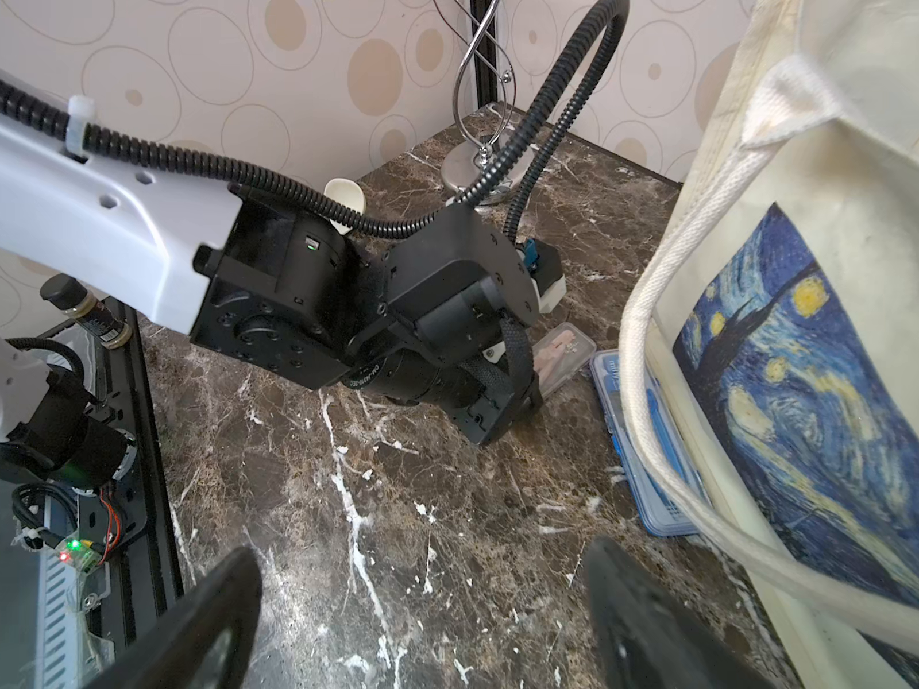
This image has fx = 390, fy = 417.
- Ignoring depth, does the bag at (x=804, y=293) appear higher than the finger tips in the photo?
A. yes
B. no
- A. yes
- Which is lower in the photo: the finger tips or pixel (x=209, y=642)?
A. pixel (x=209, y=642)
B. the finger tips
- A. pixel (x=209, y=642)
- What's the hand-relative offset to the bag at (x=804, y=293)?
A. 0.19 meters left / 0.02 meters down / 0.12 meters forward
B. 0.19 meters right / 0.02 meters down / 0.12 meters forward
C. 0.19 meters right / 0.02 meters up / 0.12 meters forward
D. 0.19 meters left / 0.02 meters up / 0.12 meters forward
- C. 0.19 meters right / 0.02 meters up / 0.12 meters forward
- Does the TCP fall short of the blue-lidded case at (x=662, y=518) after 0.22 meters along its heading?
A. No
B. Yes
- A. No
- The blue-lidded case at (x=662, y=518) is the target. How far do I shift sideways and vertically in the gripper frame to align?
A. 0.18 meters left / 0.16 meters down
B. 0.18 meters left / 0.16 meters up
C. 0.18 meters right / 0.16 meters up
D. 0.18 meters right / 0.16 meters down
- D. 0.18 meters right / 0.16 meters down
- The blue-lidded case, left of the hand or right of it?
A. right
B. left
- A. right
